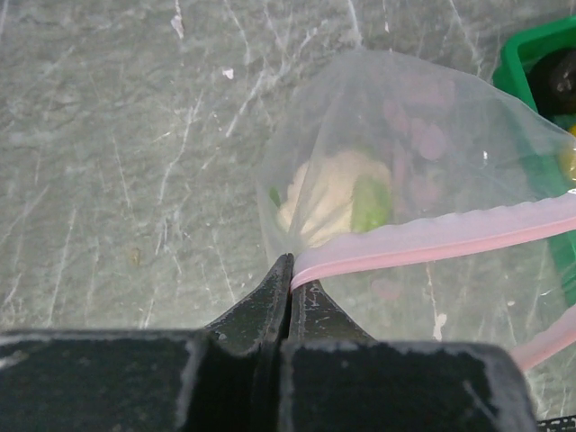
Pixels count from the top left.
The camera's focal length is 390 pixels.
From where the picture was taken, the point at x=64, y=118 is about 44.2 centimetres away.
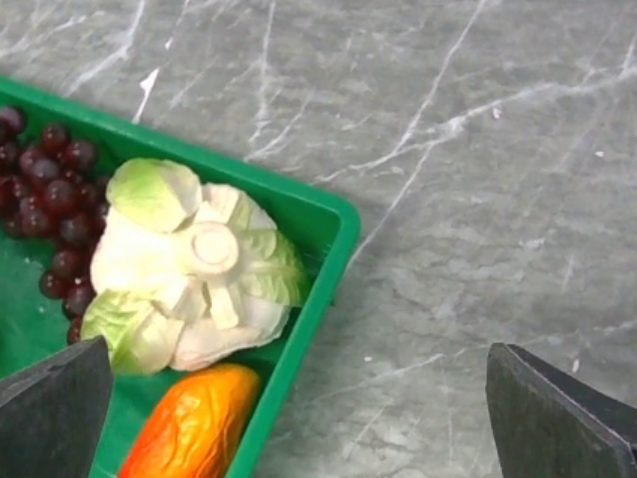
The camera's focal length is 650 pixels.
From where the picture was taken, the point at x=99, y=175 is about 43.9 centimetres away.
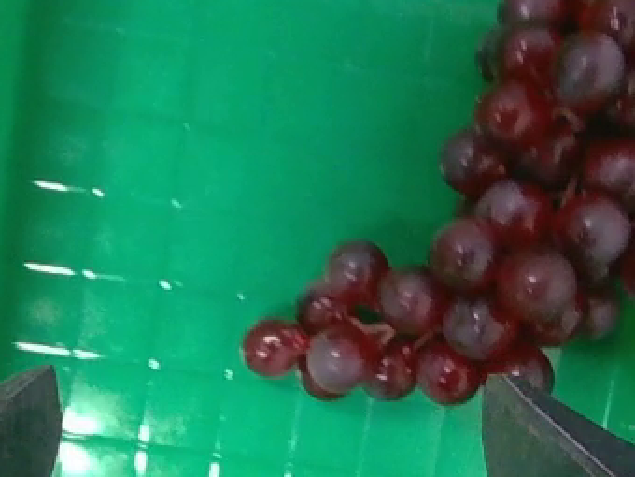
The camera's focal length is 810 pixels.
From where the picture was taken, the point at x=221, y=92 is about 27.3 centimetres away.
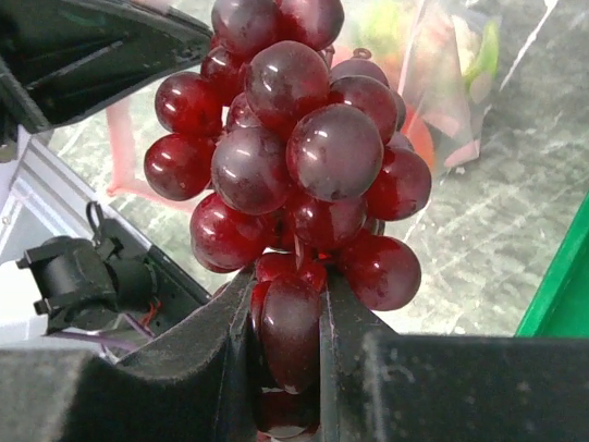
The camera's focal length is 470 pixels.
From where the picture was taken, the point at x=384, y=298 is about 12.4 centimetres away.
